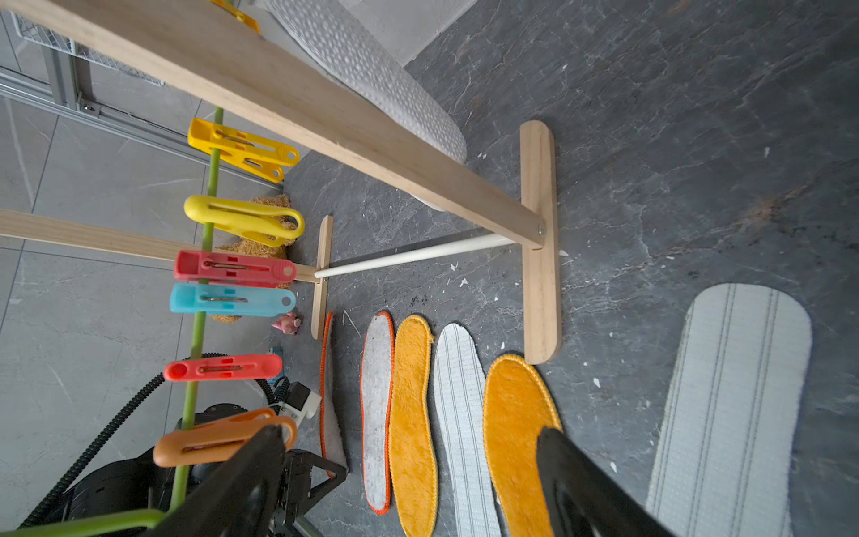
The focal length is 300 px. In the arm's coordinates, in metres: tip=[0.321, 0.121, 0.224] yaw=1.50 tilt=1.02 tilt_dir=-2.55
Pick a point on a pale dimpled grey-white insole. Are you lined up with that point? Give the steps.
Pale dimpled grey-white insole: pixel (372, 78)
Spot straight below the gripper: (603, 393)
Error right in the image ≈ -0.100 m
Error up in the image ≈ 0.240 m
Image right, in the arm's axes = (cos(yaw), sin(yaw)) = (cos(1.50), sin(1.50)) = (0.071, 0.997)
Image up, in the arm's axes = (-sin(yaw), cos(yaw)) = (-0.997, 0.071)
Move = error right * image right + error up * image up = -0.100 * (0.071, 0.997) + 0.240 * (-0.997, 0.071) = (-0.246, -0.083) m
Target = tip + move = (0.321, 0.121) + (-0.246, -0.083) = (0.075, 0.038) m
Distance to move = sqrt((-0.246)^2 + (-0.083)^2) = 0.260 m
Lined up (within 0.02 m)? 0.260 >= 0.02, so no
